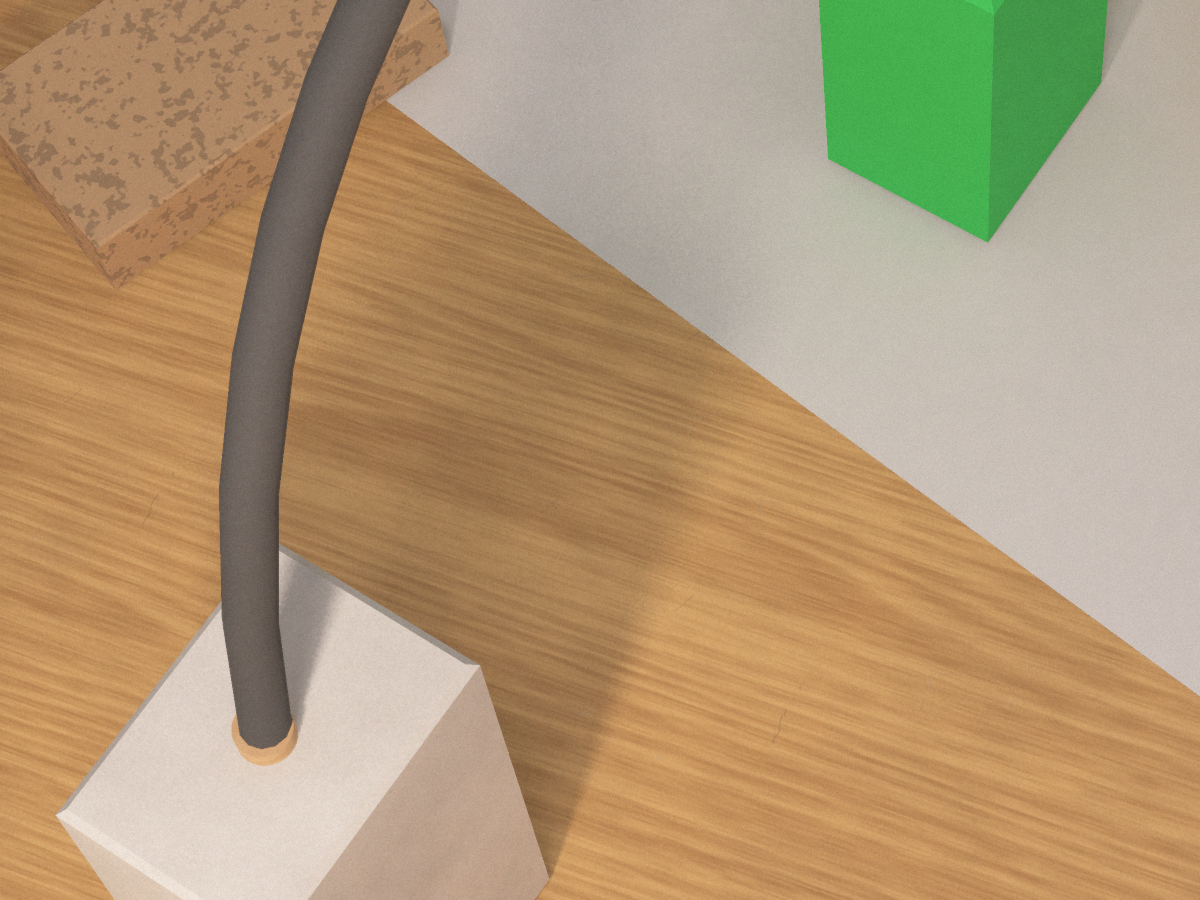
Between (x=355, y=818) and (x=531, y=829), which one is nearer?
(x=355, y=818)

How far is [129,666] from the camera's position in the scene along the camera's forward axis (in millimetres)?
839

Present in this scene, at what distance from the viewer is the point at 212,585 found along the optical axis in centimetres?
84.7

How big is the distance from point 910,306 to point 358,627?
0.237 meters

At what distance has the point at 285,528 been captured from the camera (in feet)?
2.796

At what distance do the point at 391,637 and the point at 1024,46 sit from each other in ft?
0.787

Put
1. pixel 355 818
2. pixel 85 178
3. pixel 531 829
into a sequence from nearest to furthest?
pixel 355 818
pixel 531 829
pixel 85 178

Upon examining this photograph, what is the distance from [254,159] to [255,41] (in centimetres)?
3.3

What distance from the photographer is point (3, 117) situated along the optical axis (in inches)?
35.00

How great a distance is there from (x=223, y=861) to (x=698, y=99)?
12.43 inches

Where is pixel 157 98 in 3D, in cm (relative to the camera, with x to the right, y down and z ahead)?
(-12.1, -9.6, 88.7)

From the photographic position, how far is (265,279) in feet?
1.870

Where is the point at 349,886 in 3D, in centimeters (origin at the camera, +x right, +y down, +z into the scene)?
(-5.2, 9.1, 67.7)

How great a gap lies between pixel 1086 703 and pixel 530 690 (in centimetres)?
14.0

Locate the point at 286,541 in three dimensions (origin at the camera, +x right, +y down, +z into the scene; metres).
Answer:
(-0.082, 0.024, 0.851)

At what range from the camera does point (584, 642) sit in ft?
2.722

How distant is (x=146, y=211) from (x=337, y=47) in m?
0.335

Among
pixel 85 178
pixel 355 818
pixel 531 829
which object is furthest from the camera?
pixel 85 178

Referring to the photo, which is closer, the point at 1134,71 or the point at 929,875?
the point at 929,875

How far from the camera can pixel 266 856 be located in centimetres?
66.2

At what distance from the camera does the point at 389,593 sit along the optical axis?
2.759ft

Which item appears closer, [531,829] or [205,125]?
[531,829]

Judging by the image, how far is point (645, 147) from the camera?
2.933 ft
